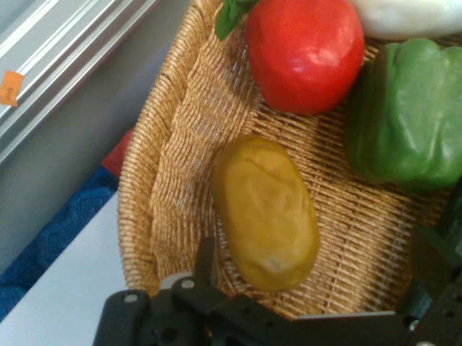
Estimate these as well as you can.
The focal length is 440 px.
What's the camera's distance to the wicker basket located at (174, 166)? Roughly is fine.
10 in
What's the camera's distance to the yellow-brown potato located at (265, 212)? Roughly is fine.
9 in
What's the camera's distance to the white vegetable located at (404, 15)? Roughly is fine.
11 in
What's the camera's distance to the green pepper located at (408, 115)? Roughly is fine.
9 in
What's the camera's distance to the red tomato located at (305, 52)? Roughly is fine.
10 in
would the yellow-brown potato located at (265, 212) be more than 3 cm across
yes
